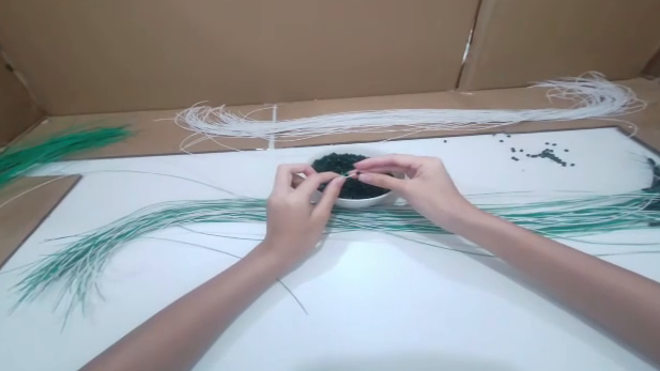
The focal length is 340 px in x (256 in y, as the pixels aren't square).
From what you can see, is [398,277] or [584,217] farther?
[584,217]

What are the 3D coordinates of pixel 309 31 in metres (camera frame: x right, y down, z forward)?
(-0.072, -0.739, 1.110)

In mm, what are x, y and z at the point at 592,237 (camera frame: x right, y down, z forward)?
(257, 64, 375)

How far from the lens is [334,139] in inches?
20.25

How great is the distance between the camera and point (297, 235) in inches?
12.87

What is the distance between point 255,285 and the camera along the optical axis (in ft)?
1.05

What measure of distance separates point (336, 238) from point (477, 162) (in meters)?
0.24

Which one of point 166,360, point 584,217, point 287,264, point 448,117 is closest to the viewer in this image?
point 166,360

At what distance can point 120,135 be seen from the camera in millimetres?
531

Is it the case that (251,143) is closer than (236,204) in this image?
No

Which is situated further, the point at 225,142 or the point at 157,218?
the point at 225,142

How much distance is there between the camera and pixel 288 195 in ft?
1.05

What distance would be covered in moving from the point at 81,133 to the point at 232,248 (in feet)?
1.35

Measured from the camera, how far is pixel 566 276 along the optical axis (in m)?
0.29

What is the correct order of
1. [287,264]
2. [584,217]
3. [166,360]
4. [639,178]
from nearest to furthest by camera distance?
[166,360] → [287,264] → [584,217] → [639,178]

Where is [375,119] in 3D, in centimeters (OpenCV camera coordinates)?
(7.5, -14.4, 54.3)

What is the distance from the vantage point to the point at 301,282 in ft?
1.13

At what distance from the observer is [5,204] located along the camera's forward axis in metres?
0.42

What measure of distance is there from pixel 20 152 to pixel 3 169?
0.159ft

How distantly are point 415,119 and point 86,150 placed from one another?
526 mm

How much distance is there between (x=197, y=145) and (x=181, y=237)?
205 mm

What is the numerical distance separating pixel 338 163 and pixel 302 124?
158 millimetres

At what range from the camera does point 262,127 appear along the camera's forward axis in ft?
1.76
